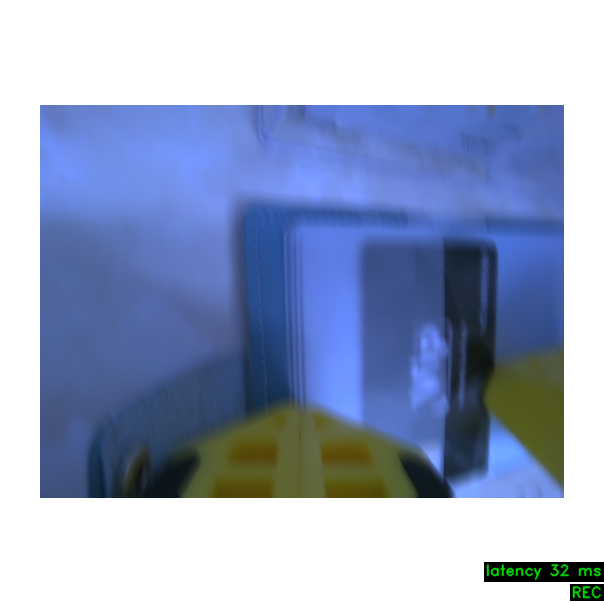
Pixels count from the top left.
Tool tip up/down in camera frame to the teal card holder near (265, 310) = Up.
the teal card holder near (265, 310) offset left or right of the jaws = 0.009 m to the left.
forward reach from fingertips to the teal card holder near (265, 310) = 0.010 m.
